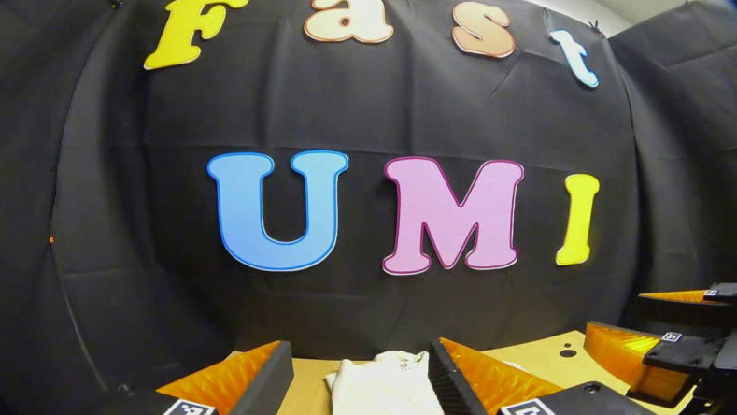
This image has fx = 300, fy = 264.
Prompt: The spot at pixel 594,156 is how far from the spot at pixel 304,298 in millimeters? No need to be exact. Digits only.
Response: 947

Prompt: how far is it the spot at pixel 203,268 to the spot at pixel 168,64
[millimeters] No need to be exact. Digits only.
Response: 661

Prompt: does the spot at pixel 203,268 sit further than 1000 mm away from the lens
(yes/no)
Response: No.

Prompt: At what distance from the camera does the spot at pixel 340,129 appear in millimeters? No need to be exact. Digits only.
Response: 662

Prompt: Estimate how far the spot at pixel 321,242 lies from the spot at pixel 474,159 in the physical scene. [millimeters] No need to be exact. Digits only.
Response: 429

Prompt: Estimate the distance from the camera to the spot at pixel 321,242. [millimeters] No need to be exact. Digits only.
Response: 681

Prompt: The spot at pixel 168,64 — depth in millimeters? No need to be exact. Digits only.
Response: 610

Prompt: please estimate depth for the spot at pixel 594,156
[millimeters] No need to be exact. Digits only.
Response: 693

